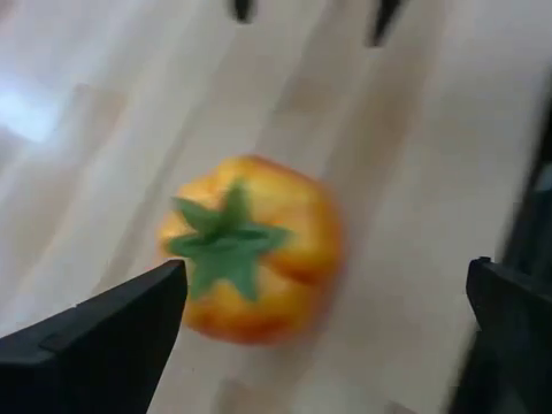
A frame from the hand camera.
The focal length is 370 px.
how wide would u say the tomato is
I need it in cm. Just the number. 7.2
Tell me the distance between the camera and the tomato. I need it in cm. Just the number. 13.7
